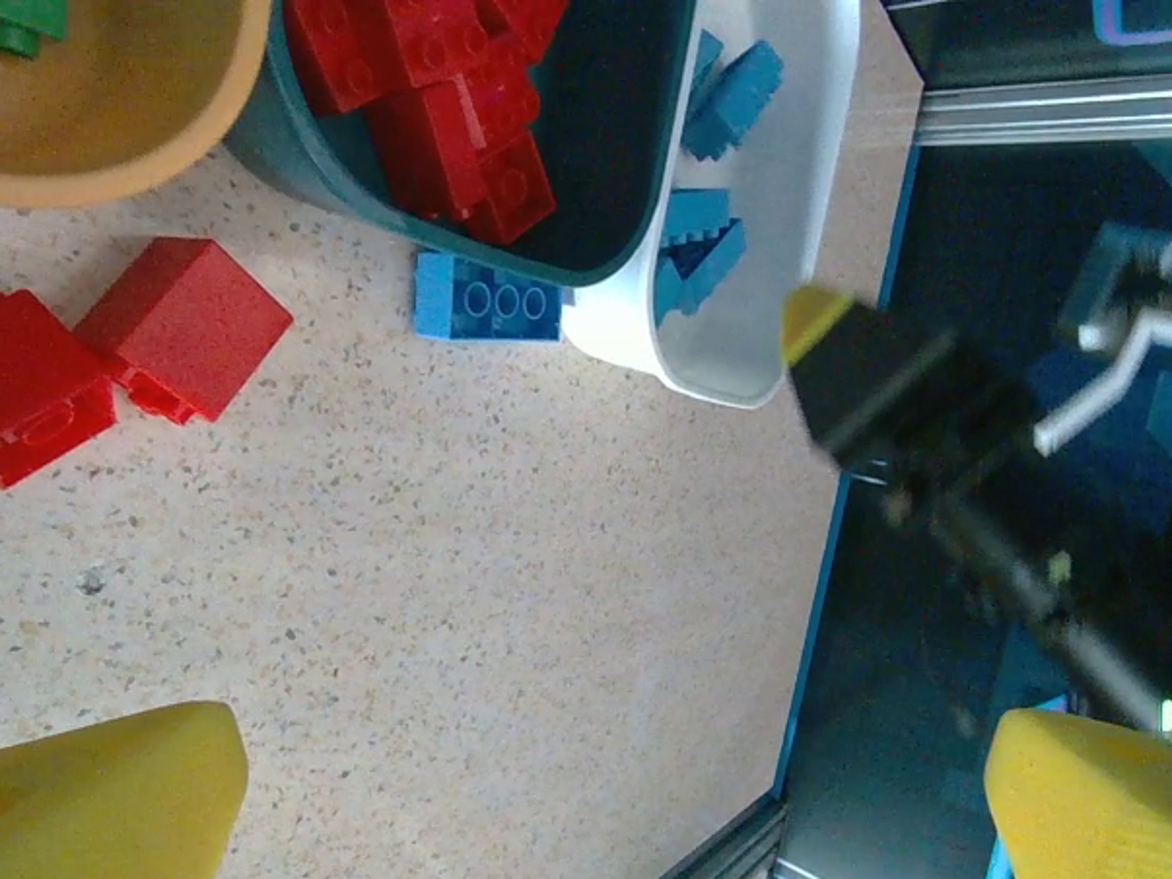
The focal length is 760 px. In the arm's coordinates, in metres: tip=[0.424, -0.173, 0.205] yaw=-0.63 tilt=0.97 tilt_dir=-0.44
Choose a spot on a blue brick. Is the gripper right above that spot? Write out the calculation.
Blue brick: at (700, 212)
Going straight down, the gripper lands at: (40, 476)
Gap right in the picture ≈ 0.287 m
Gap up in the picture ≈ 0.065 m
Picture right, in the arm's axes = (cos(yaw), sin(yaw)) = (cos(-0.63), sin(-0.63)) = (0.808, -0.589)
Picture up, in the arm's axes = (-sin(yaw), cos(yaw)) = (0.589, 0.808)
Move = gap right × picture right + gap up × picture up = 0.287 × (0.808, -0.589) + 0.065 × (0.589, 0.808) = (0.270, -0.117) m
Target = tip + move = (0.424, -0.173) + (0.270, -0.117) = (0.694, -0.290) m
Distance to move = √(0.270² + (-0.117)²) = 0.294 m
Lined up (within 0.02 m)? 0.294 ≥ 0.02, so no
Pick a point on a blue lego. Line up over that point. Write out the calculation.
Blue lego: at (467, 300)
Going straight down, the gripper lands at: (40, 476)
Gap right in the picture ≈ 0.138 m
Gap up in the picture ≈ 0.034 m
Picture right, in the arm's axes = (cos(yaw), sin(yaw)) = (cos(-0.63), sin(-0.63)) = (0.808, -0.589)
Picture up, in the arm's axes = (-sin(yaw), cos(yaw)) = (0.589, 0.808)
Move = gap right × picture right + gap up × picture up = 0.138 × (0.808, -0.589) + 0.034 × (0.589, 0.808) = (0.132, -0.054) m
Target = tip + move = (0.424, -0.173) + (0.132, -0.054) = (0.556, -0.227) m
Distance to move = √(0.132² + (-0.054)²) = 0.143 m
Lined up before moving (within 0.02 m)? 0.143 ≥ 0.02, so no
